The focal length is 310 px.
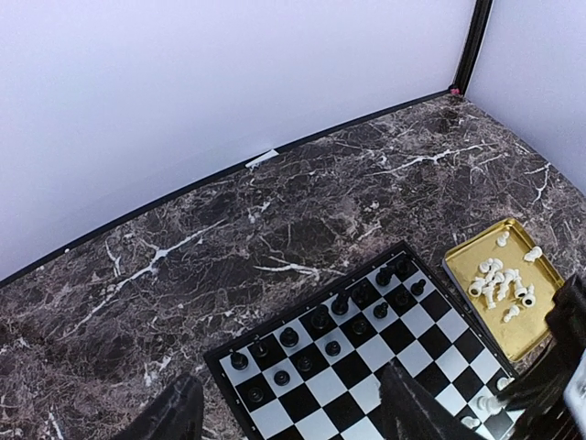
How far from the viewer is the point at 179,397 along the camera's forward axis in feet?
0.24

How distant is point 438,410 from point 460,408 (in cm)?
28.3

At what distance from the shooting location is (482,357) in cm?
28.5

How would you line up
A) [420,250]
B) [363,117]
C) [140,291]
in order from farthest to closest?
[363,117] > [420,250] > [140,291]

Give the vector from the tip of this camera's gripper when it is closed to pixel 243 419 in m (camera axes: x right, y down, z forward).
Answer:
(-0.044, 0.140, 0.172)

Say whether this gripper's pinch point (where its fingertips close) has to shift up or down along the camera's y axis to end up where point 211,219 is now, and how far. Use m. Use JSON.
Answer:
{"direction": "up", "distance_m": 0.056}

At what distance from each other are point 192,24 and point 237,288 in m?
0.33

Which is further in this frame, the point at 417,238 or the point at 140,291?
the point at 417,238

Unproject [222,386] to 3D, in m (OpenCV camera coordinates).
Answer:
(-0.064, 0.168, 0.286)

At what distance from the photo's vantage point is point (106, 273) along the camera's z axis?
38.3 cm

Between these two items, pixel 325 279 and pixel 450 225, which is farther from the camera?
pixel 450 225

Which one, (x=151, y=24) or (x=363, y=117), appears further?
(x=363, y=117)

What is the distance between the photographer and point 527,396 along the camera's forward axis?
0.521ft

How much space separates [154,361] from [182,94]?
1.114ft

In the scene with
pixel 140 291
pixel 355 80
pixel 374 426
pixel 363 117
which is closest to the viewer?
pixel 374 426

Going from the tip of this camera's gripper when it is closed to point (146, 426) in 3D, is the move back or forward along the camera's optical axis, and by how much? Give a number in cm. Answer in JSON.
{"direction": "back", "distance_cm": 3.3}

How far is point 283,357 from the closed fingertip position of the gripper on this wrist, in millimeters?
227

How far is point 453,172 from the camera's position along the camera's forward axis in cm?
48.7

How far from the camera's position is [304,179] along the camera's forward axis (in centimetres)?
48.0

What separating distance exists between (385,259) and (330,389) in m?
0.17

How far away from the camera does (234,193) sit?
465 mm

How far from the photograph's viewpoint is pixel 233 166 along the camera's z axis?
1.723 feet

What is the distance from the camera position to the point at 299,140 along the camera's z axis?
22.16 inches

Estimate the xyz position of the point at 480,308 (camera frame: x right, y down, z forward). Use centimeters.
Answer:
(24.7, 11.0, 33.5)

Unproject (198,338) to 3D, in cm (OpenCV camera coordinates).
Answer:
(-9.9, 13.4, 33.2)

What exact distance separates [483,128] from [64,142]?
0.77 meters

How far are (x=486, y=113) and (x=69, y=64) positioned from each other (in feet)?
2.66
